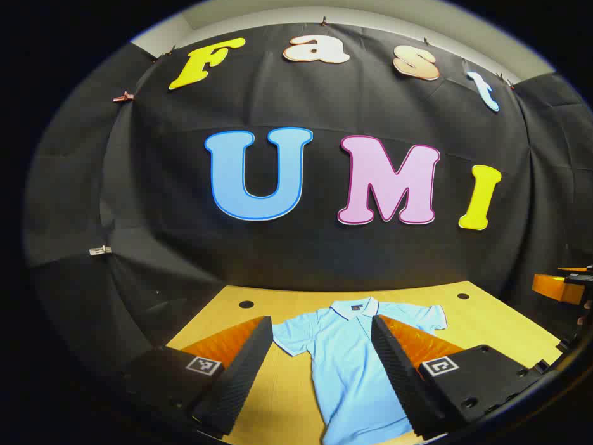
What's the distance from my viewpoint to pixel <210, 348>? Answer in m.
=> 0.093 m
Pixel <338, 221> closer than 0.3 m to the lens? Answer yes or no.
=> No
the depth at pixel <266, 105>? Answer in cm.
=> 55.2 cm
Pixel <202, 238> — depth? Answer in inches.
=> 26.4 in
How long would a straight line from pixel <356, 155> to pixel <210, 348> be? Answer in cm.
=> 61.1 cm
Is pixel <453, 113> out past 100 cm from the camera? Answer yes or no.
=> No
